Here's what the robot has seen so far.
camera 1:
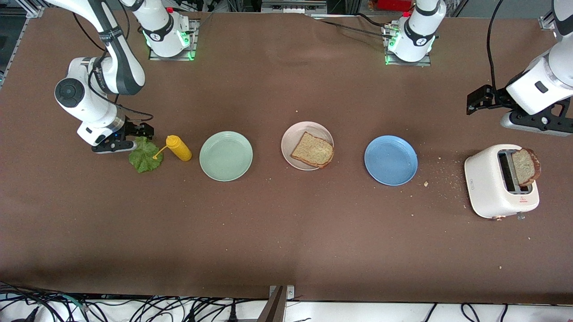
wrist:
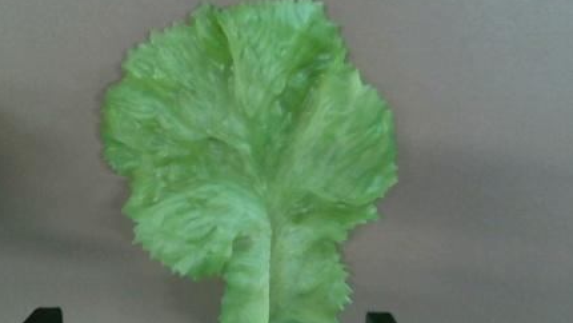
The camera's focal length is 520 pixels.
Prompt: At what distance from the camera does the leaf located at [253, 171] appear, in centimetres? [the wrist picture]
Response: 21.6 cm

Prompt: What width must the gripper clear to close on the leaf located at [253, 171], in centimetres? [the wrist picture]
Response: 11.2 cm

